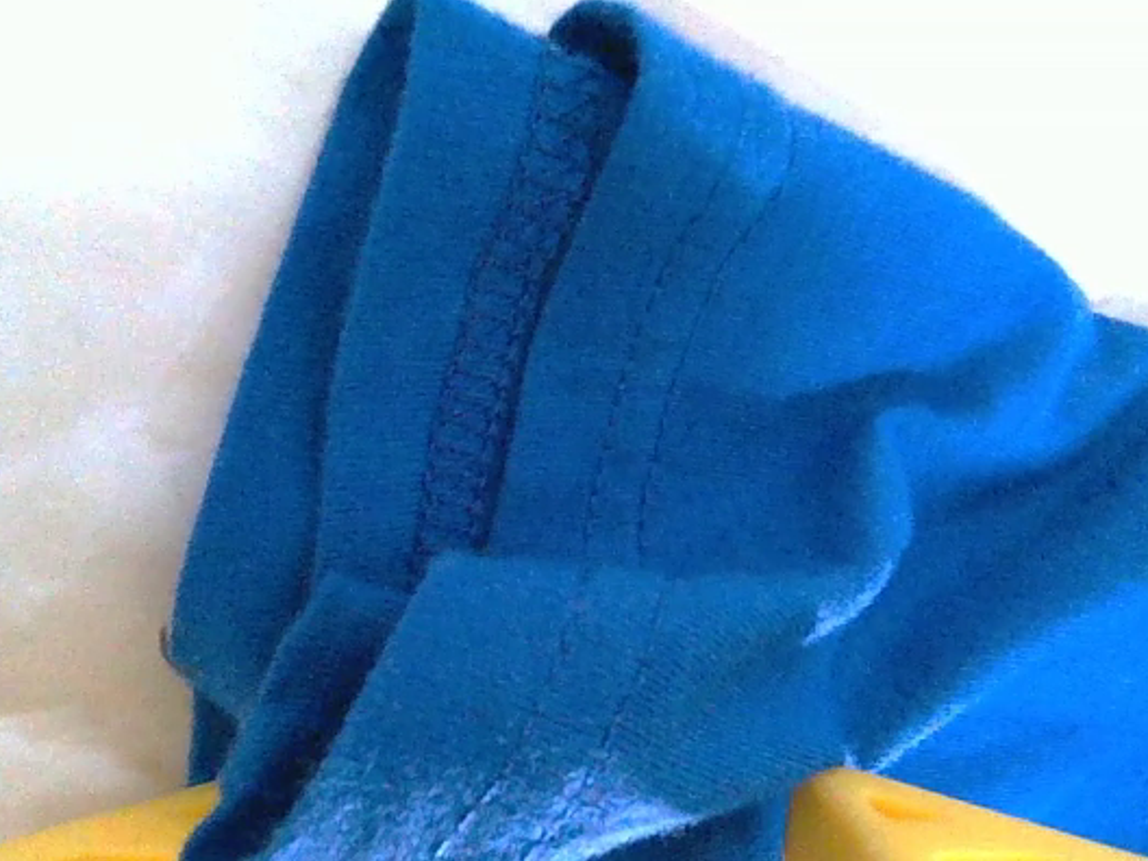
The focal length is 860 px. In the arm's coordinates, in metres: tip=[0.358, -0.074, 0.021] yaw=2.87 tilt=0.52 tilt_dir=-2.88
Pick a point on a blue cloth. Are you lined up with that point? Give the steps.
Blue cloth: pixel (681, 466)
Going straight down, the gripper lands at: (551, 806)
Error right in the picture: about 0.012 m
Error up in the picture: about 0.038 m
Picture right, in the arm's axes = (cos(yaw), sin(yaw)) = (cos(2.87), sin(2.87)) = (-0.963, 0.268)
Picture up, in the arm's axes = (-sin(yaw), cos(yaw)) = (-0.268, -0.963)
Move = error right * picture right + error up * picture up = 0.012 * (-0.963, 0.268) + 0.038 * (-0.268, -0.963) = (-0.022, -0.033) m
New position = tip + move = (0.358, -0.074) + (-0.022, -0.033) = (0.336, -0.107) m
Length of the move = sqrt((-0.022)^2 + (-0.033)^2) = 0.040 m
Lined up (within 0.02 m)? 0.040 >= 0.02, so no
